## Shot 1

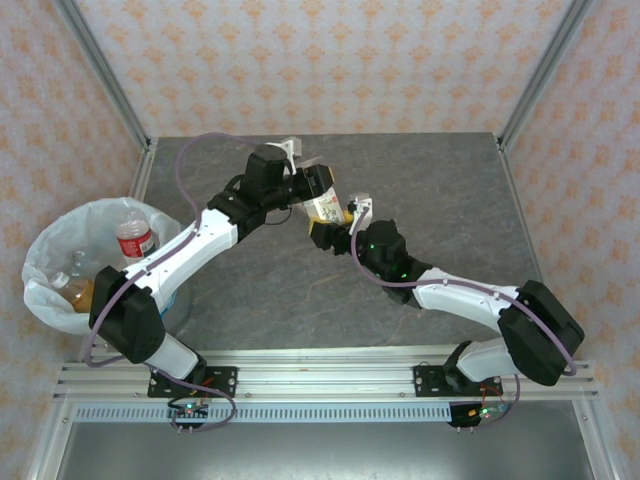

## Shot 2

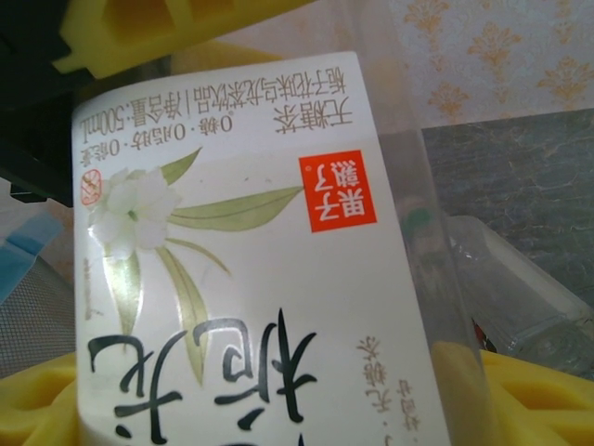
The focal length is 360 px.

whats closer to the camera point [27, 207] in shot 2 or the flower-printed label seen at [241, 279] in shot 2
The flower-printed label seen at [241, 279] in shot 2.

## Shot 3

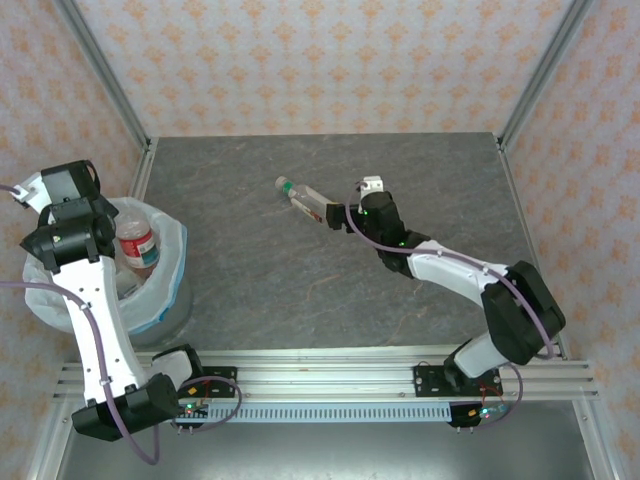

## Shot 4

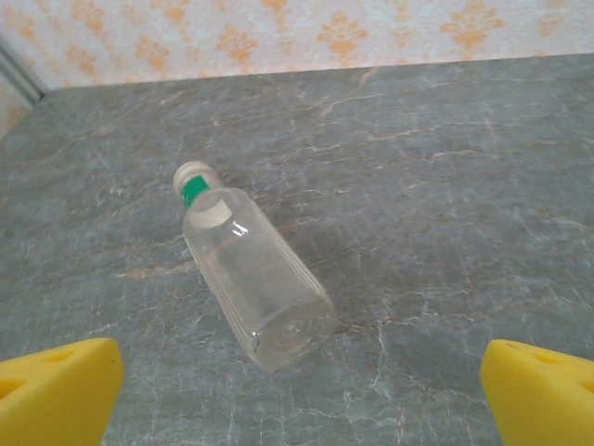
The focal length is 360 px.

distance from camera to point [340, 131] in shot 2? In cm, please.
Approx. 6.3 cm.

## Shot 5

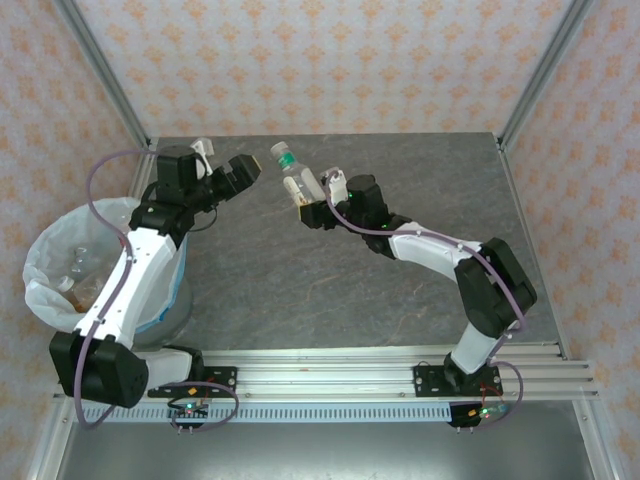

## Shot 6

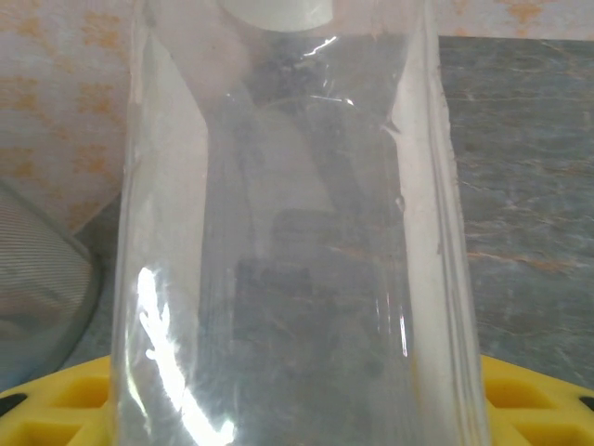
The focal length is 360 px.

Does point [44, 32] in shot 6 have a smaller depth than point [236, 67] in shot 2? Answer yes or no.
No.

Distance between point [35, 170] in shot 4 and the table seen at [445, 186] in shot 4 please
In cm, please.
Approx. 50.7 cm.

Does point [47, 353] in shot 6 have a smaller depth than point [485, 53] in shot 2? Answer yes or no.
Yes.

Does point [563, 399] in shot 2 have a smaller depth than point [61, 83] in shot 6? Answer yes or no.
Yes.

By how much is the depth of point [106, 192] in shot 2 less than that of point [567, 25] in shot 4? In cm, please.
29.8 cm.

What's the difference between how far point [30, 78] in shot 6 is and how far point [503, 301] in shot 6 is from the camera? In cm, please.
Approx. 24.2 cm.

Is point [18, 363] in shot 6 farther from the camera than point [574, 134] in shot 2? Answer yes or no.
No.

